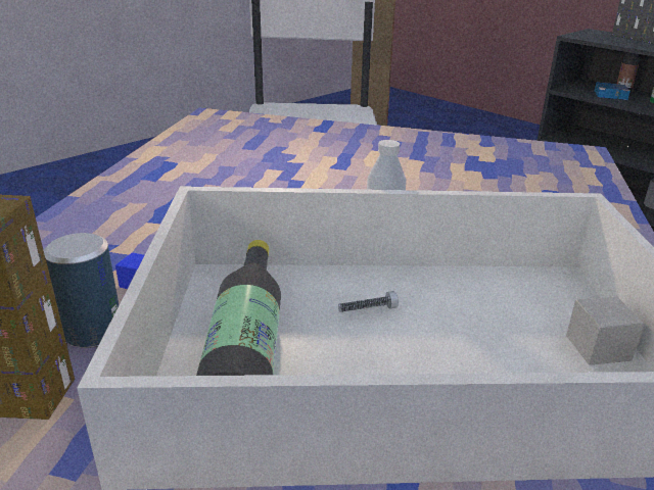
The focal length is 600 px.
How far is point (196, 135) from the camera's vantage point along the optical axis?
54.65 inches

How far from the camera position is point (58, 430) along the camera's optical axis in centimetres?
60.8

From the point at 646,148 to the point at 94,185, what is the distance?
5.217ft

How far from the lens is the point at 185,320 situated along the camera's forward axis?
0.76 metres

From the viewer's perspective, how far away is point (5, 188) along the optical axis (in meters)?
2.60

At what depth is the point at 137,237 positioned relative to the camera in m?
0.96

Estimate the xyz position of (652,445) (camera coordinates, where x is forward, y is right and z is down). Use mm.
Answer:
(534, 301, 186)

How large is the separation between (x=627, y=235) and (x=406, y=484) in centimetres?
43.7

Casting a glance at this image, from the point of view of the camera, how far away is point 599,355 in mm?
686

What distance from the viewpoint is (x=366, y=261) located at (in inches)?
34.82

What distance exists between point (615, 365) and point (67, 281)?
63.3 cm

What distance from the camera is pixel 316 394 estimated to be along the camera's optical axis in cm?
49.6

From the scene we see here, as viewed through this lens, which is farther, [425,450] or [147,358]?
[147,358]

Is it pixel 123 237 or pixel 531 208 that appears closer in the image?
pixel 531 208

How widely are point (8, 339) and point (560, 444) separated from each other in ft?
1.69

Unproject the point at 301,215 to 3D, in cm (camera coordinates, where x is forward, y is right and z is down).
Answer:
(84.7, -3.5, -4.1)

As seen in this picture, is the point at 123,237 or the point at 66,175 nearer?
the point at 123,237
